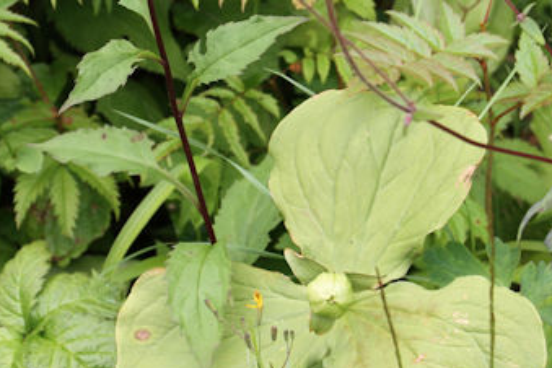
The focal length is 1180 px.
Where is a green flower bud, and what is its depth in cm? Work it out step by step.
Location: (329, 295)
Opposite edges: (316, 316), (342, 274)
Size in the image = √((342 − 316)² + (316 − 274)²) = 49 px
True size ≈ 2.0 cm
Depth = focal length × true size / size in the image = 1180 × 2.0 / 49 = 48.2 cm
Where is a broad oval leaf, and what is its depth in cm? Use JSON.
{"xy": [232, 363], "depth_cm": 46.9}
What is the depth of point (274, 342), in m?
0.474
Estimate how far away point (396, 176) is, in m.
0.482
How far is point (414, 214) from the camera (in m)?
0.478
